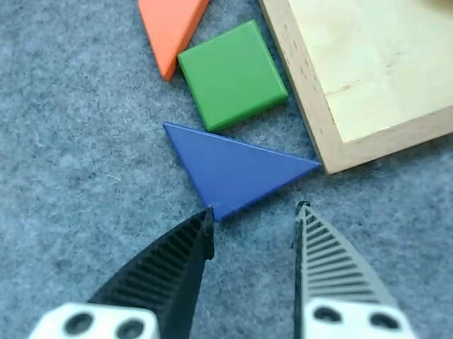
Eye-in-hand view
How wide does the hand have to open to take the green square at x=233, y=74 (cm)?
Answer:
3.5 centimeters
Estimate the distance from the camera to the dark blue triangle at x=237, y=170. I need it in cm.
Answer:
12.3 centimeters
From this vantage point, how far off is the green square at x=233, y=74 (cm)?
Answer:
12.6 centimeters
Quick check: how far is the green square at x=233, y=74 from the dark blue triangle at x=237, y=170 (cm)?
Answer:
3.8 centimeters
